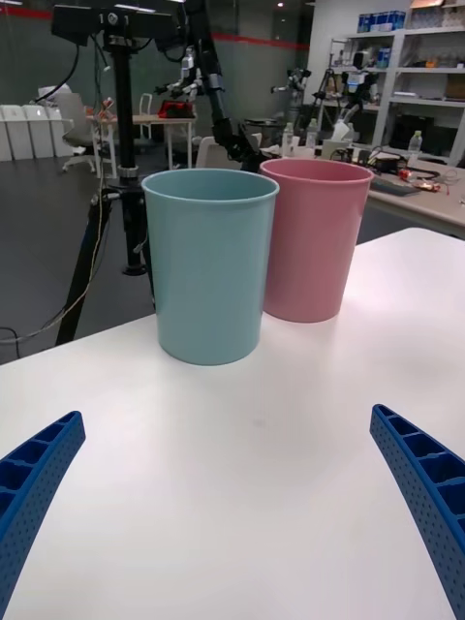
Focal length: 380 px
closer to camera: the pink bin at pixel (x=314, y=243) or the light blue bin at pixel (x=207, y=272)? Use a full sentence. When the pink bin at pixel (x=314, y=243) and the light blue bin at pixel (x=207, y=272) are compared by distance to the camera, the closer is the light blue bin.
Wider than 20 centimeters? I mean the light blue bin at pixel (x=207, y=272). No.
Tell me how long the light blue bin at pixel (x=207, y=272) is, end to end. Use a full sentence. The true length of the light blue bin at pixel (x=207, y=272), not its pixel size, is 10.6 inches.
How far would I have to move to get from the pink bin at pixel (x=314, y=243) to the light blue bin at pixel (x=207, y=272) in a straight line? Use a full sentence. Between the pink bin at pixel (x=314, y=243) and the light blue bin at pixel (x=207, y=272), the distance is 7.2 inches.
